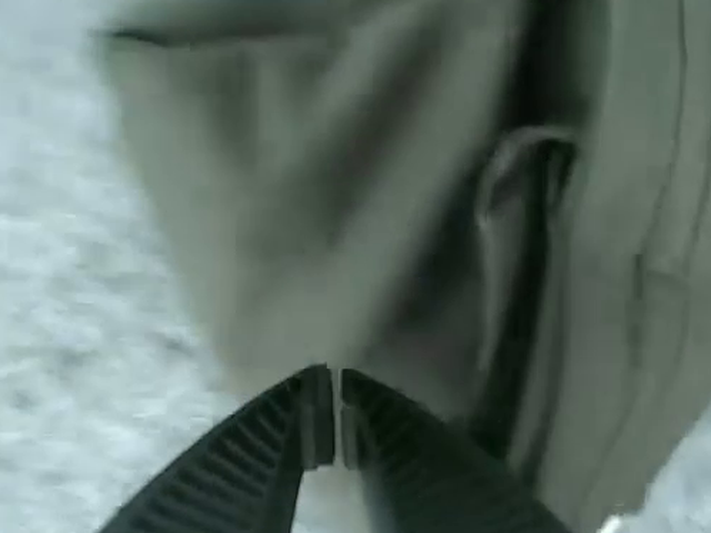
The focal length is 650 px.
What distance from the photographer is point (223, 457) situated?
10.6cm

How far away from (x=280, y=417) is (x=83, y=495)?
0.111m

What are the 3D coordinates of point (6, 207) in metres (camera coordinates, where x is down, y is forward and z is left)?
(-0.013, 0.150, 0.080)

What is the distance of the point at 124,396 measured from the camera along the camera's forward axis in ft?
0.581

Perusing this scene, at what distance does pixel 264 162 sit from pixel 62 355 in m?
0.075

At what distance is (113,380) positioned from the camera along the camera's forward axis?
175 millimetres

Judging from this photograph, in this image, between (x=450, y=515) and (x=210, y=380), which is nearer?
(x=450, y=515)

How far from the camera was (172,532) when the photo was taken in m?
0.091

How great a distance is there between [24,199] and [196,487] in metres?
0.086

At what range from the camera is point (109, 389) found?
17.6cm

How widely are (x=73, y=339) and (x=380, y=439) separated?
0.309ft

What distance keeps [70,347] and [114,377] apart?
14mm

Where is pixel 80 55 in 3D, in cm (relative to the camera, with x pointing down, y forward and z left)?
(-4.3, 13.5, 5.6)

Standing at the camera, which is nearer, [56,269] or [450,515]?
[450,515]

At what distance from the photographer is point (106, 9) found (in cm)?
13.1

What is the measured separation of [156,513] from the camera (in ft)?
0.309

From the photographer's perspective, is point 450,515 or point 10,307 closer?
point 450,515

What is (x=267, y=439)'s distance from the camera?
112 millimetres

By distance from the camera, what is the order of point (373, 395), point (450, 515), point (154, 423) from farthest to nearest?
1. point (154, 423)
2. point (373, 395)
3. point (450, 515)

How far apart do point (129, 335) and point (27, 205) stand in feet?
0.130

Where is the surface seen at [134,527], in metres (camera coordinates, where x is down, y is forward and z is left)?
(0.037, 0.092, 0.031)

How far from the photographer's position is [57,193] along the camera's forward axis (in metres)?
0.148

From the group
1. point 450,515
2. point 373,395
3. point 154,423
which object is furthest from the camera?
point 154,423
